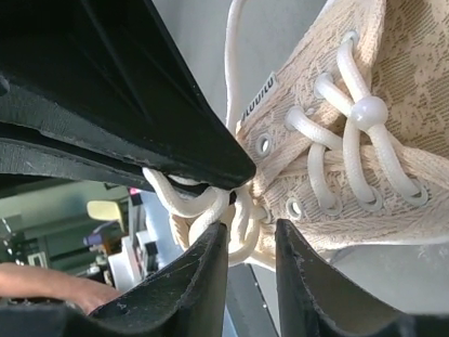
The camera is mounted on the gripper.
Seen from the camera, does reaching the small white side label seen at (269, 85) from its left put the hand between the shoe seen at (436, 113) and the small white side label seen at (269, 85)?
(1) no
(2) yes
-> (1) no
To slide the shoe seen at (436, 113) toward the centre of the photo, which side of it should you push on, left or right?
(1) right
(2) left
-> (1) right
